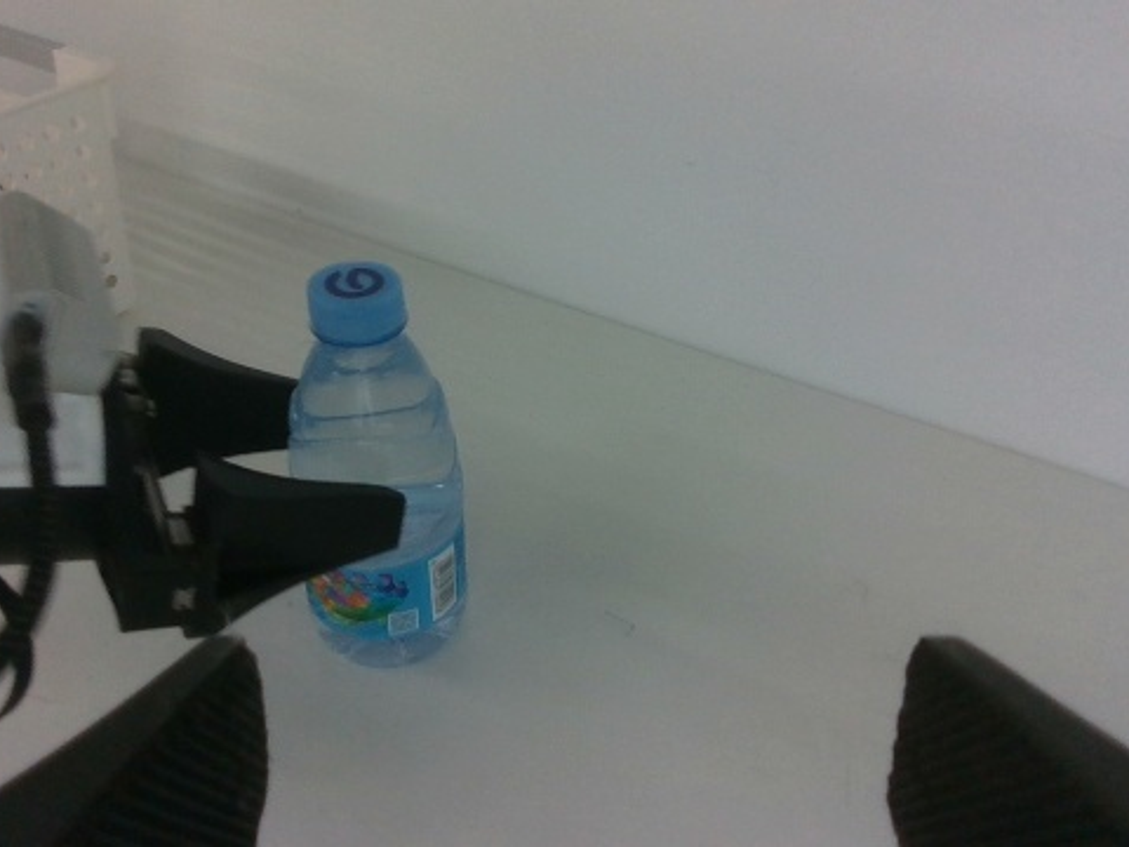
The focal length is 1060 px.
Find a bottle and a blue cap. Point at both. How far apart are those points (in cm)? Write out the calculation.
Bottle: at (370, 419), depth ≈ 35.9 cm
Blue cap: at (358, 316), depth ≈ 33.7 cm
Gap across the image ≈ 3.3 cm
Depth gap = 35.9 − 33.7 = 2.2 cm
Straight-line distance = √(gap across the image² + depth gap²) = √(3.3² + 2.2²) = 4.0 cm
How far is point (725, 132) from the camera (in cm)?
55.1
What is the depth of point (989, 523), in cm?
50.7
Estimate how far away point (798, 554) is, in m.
0.490
